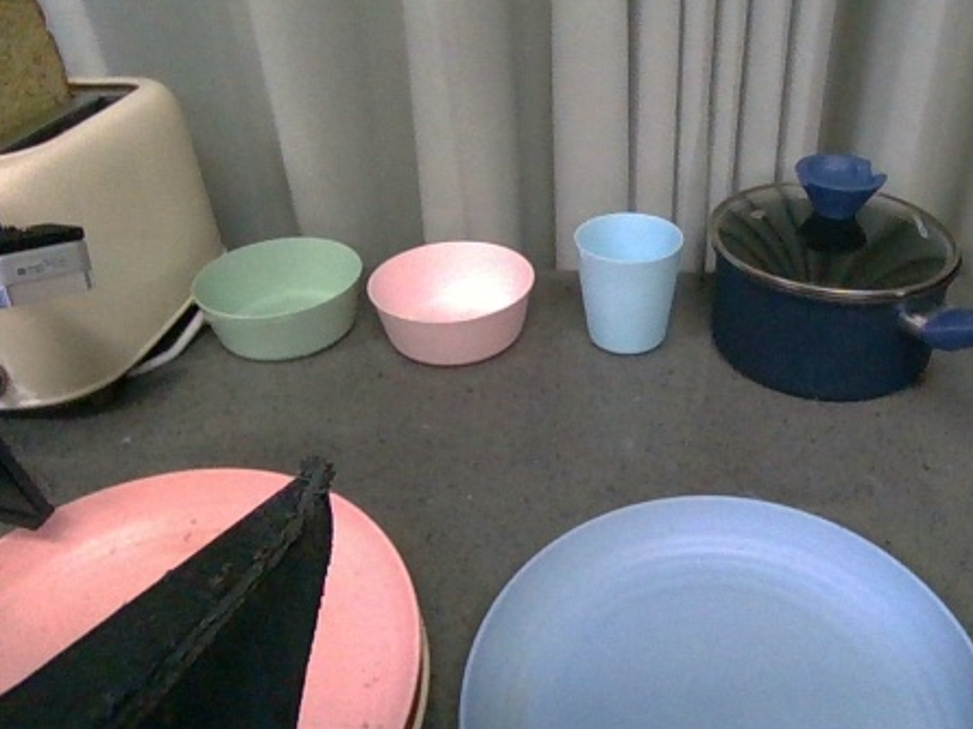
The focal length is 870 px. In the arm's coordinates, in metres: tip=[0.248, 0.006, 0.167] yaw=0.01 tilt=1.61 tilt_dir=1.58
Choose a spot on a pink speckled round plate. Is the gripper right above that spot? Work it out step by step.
Pink speckled round plate: at (49, 583)
Spot straight below the gripper: below the image
Error right in the image ≈ -0.281 m
Error up in the image ≈ 0.217 m
Image right, in the arm's axes = (cos(yaw), sin(yaw)) = (cos(0.01), sin(0.01)) = (1.000, 0.010)
Image up, in the arm's axes = (-sin(yaw), cos(yaw)) = (-0.010, 1.000)
Move = error right * image right + error up * image up = -0.281 * (1.000, 0.010) + 0.217 * (-0.010, 1.000) = (-0.283, 0.214) m
Goal = tip + move = (0.248, 0.006) + (-0.283, 0.214) = (-0.035, 0.220) m
Distance to move = sqrt((-0.283)^2 + 0.214^2) = 0.355 m
Lined up (within 0.02 m)? 0.355 >= 0.02, so no
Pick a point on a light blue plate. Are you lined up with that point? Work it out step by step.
Light blue plate: at (697, 655)
Spot straight below the gripper: below the image
Error right in the image ≈ 0.022 m
Error up in the image ≈ 0.198 m
Image right, in the arm's axes = (cos(yaw), sin(yaw)) = (cos(0.01), sin(0.01)) = (1.000, 0.010)
Image up, in the arm's axes = (-sin(yaw), cos(yaw)) = (-0.010, 1.000)
Move = error right * image right + error up * image up = 0.022 * (1.000, 0.010) + 0.198 * (-0.010, 1.000) = (0.020, 0.198) m
Goal = tip + move = (0.248, 0.006) + (0.020, 0.198) = (0.268, 0.204) m
Distance to move = sqrt(0.020^2 + 0.198^2) = 0.199 m
Lined up (within 0.02 m)? 0.199 >= 0.02, so no
